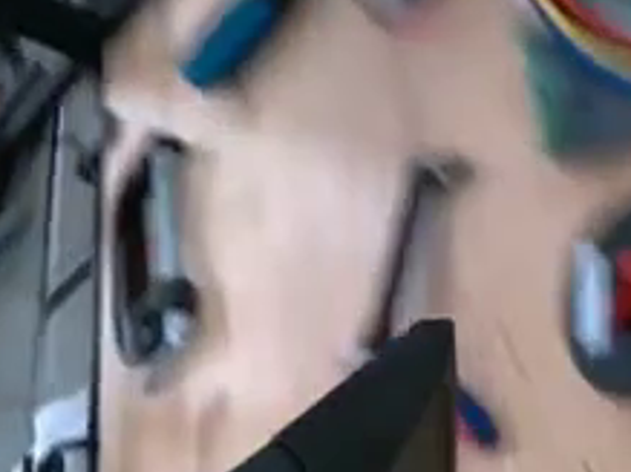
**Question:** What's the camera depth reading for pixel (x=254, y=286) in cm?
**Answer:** roughly 52.8 cm

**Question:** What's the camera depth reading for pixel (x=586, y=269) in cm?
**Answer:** roughly 29.7 cm

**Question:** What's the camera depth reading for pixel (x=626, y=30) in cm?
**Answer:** roughly 33.7 cm

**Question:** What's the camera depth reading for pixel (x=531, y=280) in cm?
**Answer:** roughly 36.3 cm

